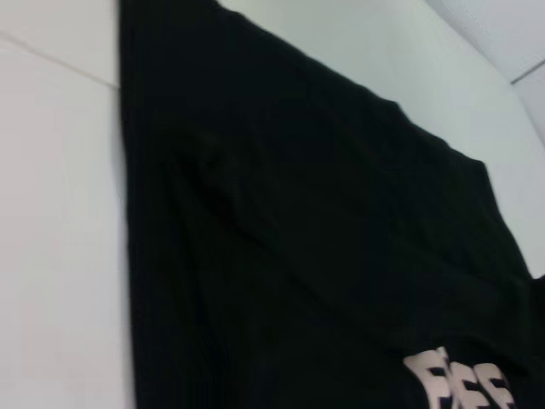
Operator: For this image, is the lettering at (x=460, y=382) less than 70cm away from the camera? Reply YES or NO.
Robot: YES
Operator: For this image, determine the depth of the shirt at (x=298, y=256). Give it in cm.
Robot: 34.1
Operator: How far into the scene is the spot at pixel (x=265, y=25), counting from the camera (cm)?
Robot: 47.5
